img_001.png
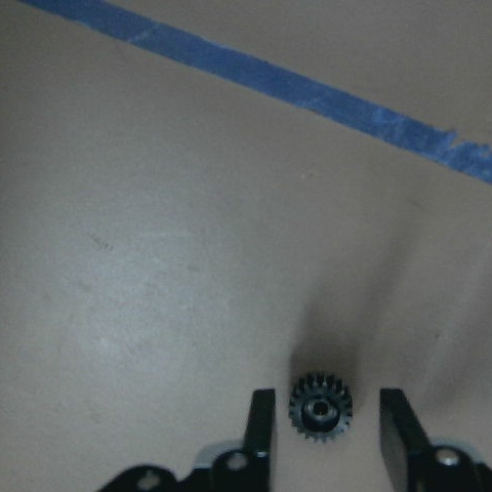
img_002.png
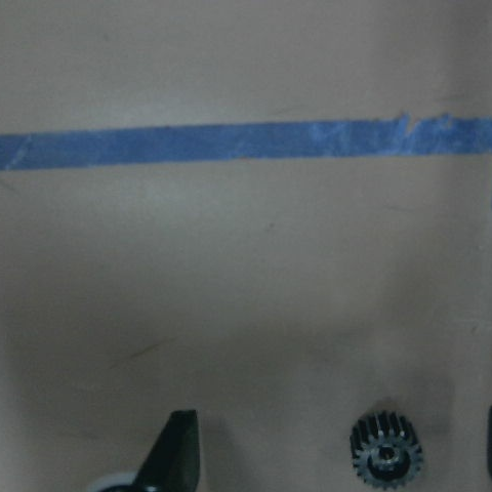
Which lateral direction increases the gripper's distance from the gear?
left
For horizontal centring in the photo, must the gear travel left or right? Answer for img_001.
left
